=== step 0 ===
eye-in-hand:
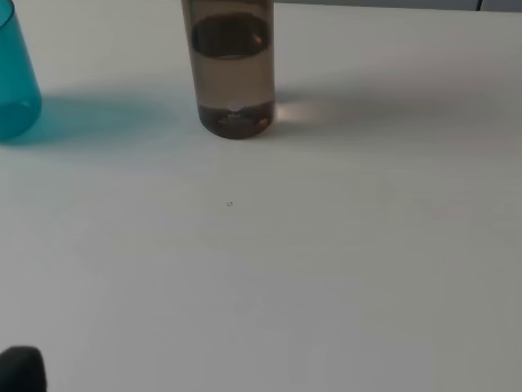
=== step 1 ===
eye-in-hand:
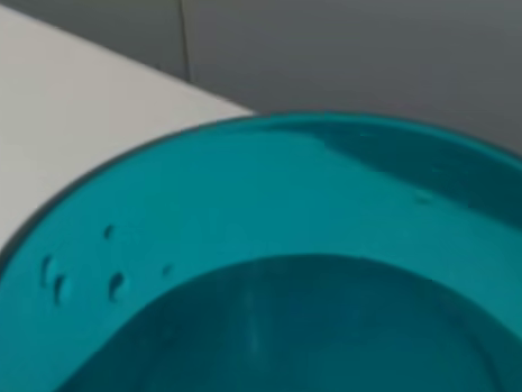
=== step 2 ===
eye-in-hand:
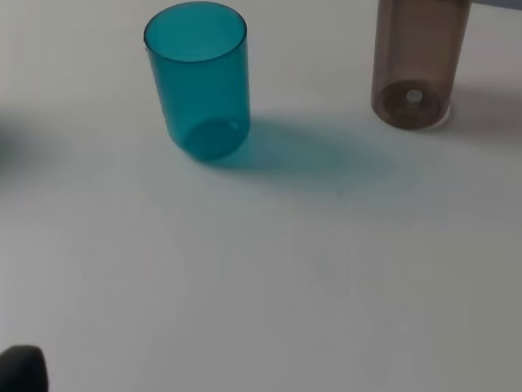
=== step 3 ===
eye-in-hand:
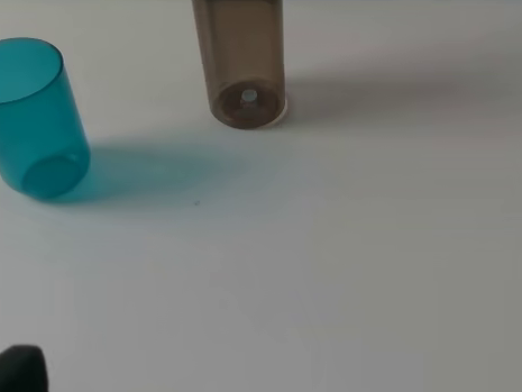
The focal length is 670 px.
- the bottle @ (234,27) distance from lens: 46.8 cm.
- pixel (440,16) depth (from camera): 62.7 cm.
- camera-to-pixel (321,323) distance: 41.4 cm.
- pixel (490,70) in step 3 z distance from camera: 57.3 cm.
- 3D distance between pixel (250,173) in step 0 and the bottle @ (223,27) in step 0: 11.0 cm.
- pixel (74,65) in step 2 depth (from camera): 58.9 cm.
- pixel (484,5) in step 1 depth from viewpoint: 38.5 cm.
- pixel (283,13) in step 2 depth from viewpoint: 63.4 cm.
